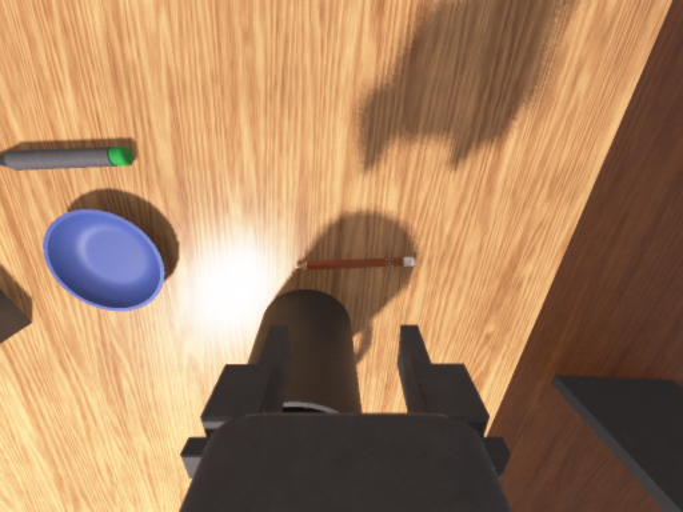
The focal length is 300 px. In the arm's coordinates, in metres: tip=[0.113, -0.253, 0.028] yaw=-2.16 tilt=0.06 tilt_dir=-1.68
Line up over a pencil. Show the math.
Pencil: pixel (358, 263)
Going straight down, the gripper lands at: (336, 249)
Error right in the picture ≈ 0.016 m
Error up in the picture ≈ -0.010 m
Picture right, in the arm's axes = (cos(yaw), sin(yaw)) = (cos(-2.16), sin(-2.16)) = (-0.556, -0.831)
Picture up, in the arm's axes = (-sin(yaw), cos(yaw)) = (0.831, -0.556)
Move = error right · picture right + error up · picture up = 0.016 · (-0.556, -0.831) + (-0.010) · (0.831, -0.556) = (-0.017, -0.008) m
Target = tip + move = (0.113, -0.253) + (-0.017, -0.008) = (0.096, -0.261) m
Length of the move = √((-0.017)² + (-0.008)²) = 0.019 m
Lined up before moving (within 0.02 m)? 0.019 < 0.02, so yes
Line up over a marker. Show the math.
Marker: pixel (67, 158)
Going straight down, the gripper lands at: (336, 249)
Error right in the picture ≈ -0.171 m
Error up in the picture ≈ 0.073 m
Picture right, in the arm's axes = (cos(yaw), sin(yaw)) = (cos(-2.16), sin(-2.16)) = (-0.556, -0.831)
Picture up, in the arm's axes = (-sin(yaw), cos(yaw)) = (0.831, -0.556)
Move = error right · picture right + error up · picture up = -0.171 · (-0.556, -0.831) + 0.073 · (0.831, -0.556) = (0.156, 0.102) m
Target = tip + move = (0.113, -0.253) + (0.156, 0.102) = (0.269, -0.151) m
Length of the move = √(0.156² + 0.102²) = 0.186 m
Lined up before moving (within 0.02 m)? 0.186 ≥ 0.02, so no
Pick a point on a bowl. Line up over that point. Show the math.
Bowl: pixel (103, 260)
Going straight down, the gripper lands at: (336, 249)
Error right in the picture ≈ -0.179 m
Error up in the picture ≈ -0.002 m
Picture right, in the arm's axes = (cos(yaw), sin(yaw)) = (cos(-2.16), sin(-2.16)) = (-0.556, -0.831)
Picture up, in the arm's axes = (-sin(yaw), cos(yaw)) = (0.831, -0.556)
Move = error right · picture right + error up · picture up = -0.179 · (-0.556, -0.831) + (-0.002) · (0.831, -0.556) = (0.098, 0.150) m
Target = tip + move = (0.113, -0.253) + (0.098, 0.150) = (0.211, -0.103) m
Length of the move = √(0.098² + 0.150²) = 0.179 m
Lined up before moving (within 0.02 m)? 0.179 ≥ 0.02, so no
